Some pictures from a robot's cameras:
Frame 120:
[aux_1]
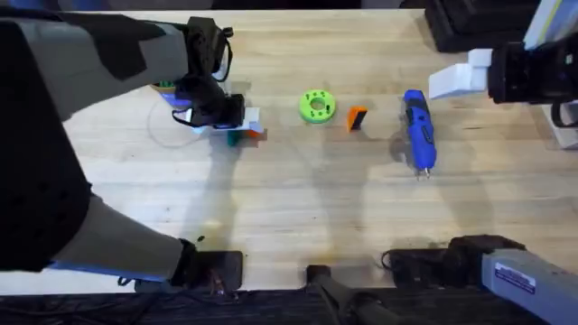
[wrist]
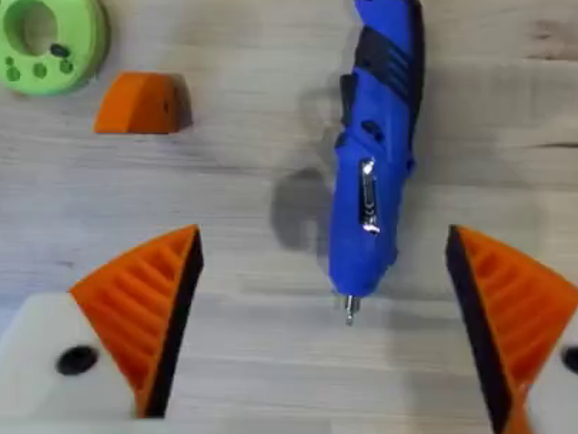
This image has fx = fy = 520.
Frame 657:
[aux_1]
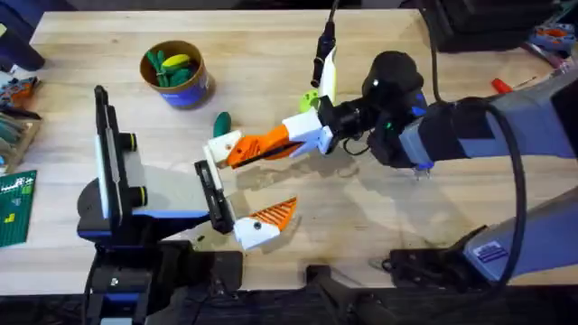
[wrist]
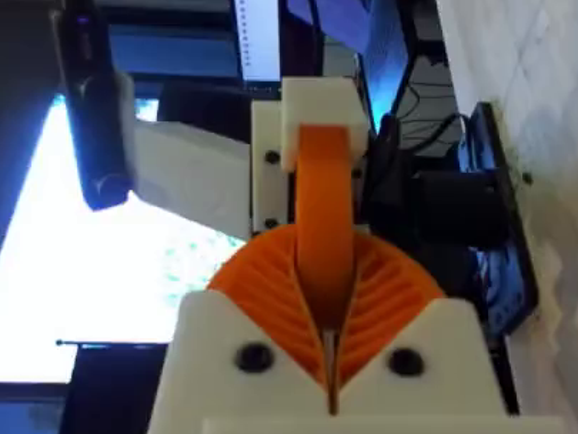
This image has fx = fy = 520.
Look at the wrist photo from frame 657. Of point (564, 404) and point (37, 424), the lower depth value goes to point (564, 404).
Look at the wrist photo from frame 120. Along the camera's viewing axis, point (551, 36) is 35 cm out.
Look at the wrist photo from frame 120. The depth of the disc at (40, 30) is 38 cm.
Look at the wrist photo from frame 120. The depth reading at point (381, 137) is 34 cm.
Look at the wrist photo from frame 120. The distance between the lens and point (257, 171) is 39 cm.
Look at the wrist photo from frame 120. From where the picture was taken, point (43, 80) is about 37 cm away.
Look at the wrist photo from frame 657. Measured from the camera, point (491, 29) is 46 cm away.
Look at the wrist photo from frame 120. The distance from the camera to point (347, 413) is 41 cm.
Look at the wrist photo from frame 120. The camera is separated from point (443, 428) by 41 cm.
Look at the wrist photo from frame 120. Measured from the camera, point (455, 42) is 36 cm away.
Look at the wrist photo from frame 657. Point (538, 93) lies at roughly 36 cm from the camera.
